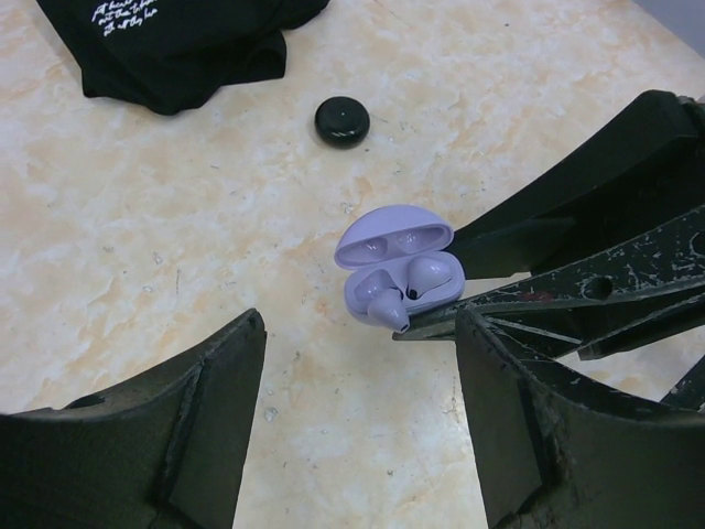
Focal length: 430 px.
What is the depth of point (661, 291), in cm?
13.0
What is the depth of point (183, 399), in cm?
8.2
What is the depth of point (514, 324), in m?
0.173
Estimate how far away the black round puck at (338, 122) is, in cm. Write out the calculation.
Real size ≈ 4.7 cm
Edges: (315, 122), (369, 122)
Apparent size = 369 - 315 = 54 px
Distance from the camera = focal length * real size / apparent size = 430 * 4.7 / 54 = 37.4 cm
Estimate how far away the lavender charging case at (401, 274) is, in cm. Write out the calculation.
Real size ≈ 4.3 cm
Edges: (384, 206), (411, 314)
Apparent size = sqrt((411 - 384)^2 + (314 - 206)^2) = 111 px
Distance from the camera = focal length * real size / apparent size = 430 * 4.3 / 111 = 16.7 cm
